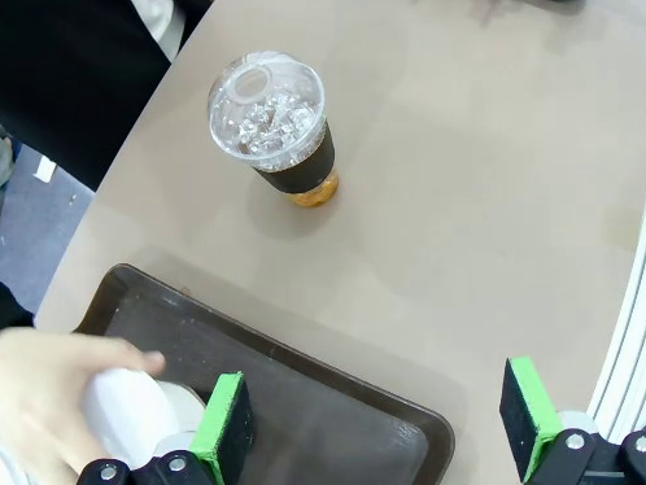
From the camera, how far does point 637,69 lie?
43.0 cm

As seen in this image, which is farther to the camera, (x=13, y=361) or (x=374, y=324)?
(x=374, y=324)

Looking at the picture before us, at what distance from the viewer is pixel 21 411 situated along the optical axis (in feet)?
0.75

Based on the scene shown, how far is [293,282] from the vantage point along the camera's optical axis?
1.492ft

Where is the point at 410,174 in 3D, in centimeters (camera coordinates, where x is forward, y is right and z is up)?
(45.9, 8.7, 6.7)

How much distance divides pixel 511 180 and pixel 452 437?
0.25 m

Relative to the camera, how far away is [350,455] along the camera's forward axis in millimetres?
390

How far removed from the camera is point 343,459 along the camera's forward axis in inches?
15.39

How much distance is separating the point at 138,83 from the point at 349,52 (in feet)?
0.96

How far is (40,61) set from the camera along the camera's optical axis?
0.46 m

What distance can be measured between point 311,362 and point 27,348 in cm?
23.8

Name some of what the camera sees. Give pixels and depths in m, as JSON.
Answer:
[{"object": "tray", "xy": [319, 433], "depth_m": 0.402}]

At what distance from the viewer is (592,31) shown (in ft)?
1.50

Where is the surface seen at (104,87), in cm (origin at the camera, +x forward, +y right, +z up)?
(54.8, -28.6, 20.3)

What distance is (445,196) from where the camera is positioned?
444mm

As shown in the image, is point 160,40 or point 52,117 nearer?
point 52,117

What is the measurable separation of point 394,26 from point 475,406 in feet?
1.39

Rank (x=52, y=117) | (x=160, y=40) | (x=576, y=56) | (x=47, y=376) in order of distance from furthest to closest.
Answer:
(x=160, y=40), (x=52, y=117), (x=576, y=56), (x=47, y=376)
